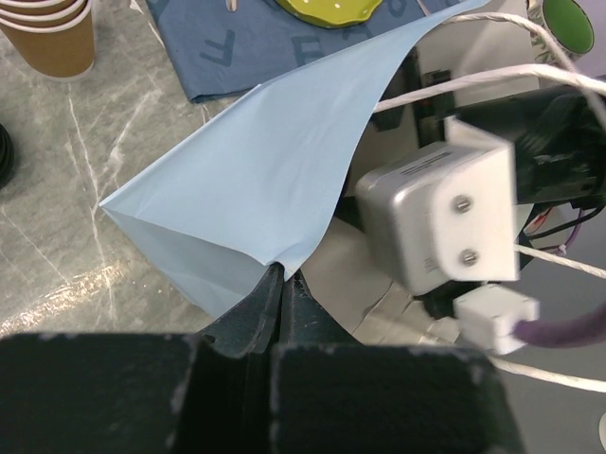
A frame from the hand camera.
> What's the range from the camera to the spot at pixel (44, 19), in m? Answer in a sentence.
The distance between the lens and the spot at pixel (44, 19) is 0.289 m.
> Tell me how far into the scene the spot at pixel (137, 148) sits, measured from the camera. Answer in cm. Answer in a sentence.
The estimated depth of the spot at pixel (137, 148) from the camera is 39.3 cm.
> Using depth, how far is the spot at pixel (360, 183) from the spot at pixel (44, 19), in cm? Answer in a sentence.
A string stretched from the spot at pixel (360, 183) to the spot at pixel (44, 19) would measure 31.3 cm.
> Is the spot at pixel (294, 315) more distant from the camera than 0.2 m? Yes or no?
no
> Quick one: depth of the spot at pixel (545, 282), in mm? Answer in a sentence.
The spot at pixel (545, 282) lies at roughly 543 mm from the camera.
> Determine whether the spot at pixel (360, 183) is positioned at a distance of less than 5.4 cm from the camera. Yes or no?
no
